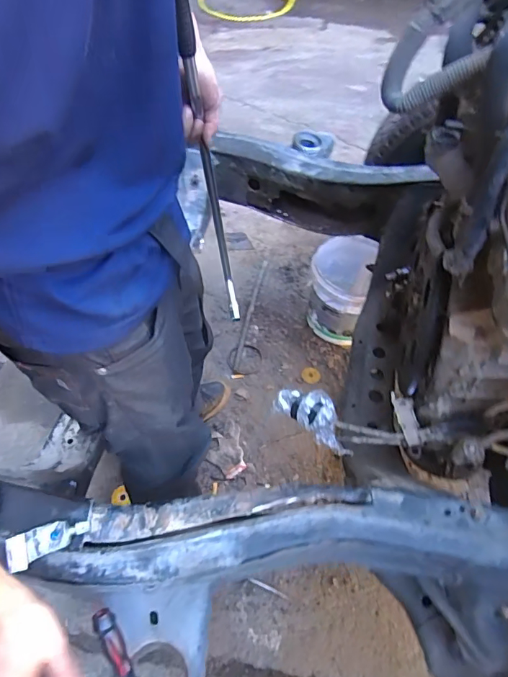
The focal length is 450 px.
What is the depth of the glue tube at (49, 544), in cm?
60.6
